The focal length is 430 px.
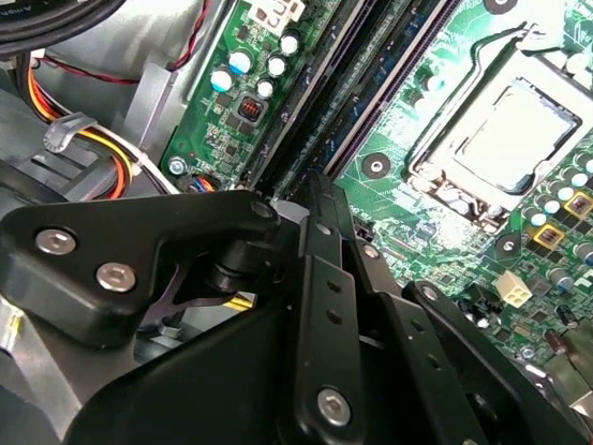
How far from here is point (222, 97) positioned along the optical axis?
6.58 inches

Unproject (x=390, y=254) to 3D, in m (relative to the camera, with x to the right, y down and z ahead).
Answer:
(0.045, 0.015, 0.204)

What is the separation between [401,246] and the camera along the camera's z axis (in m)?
0.201

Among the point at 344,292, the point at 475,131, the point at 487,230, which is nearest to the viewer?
the point at 344,292

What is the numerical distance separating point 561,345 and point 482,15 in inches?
6.60

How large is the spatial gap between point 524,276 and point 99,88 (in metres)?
0.216

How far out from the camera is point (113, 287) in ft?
0.223

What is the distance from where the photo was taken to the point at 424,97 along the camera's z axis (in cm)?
16.8

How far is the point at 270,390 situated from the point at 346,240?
6.6cm

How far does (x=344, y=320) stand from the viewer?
84 millimetres

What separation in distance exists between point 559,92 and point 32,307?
182 mm

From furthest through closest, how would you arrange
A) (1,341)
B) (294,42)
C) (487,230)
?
(487,230) > (294,42) > (1,341)

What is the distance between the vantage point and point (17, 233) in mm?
69

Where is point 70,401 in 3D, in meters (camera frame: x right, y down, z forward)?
(-0.033, 0.026, 0.061)

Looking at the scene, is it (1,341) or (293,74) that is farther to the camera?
(293,74)

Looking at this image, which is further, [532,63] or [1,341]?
[532,63]

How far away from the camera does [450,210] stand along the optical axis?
190 millimetres

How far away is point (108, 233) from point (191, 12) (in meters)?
0.122

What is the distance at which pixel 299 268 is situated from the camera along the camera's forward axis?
0.099m

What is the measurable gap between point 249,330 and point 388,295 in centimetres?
3.9

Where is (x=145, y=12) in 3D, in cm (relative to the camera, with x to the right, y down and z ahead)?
(-6.1, -8.5, 17.0)

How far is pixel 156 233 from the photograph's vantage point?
0.279ft

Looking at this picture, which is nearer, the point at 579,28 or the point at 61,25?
the point at 61,25
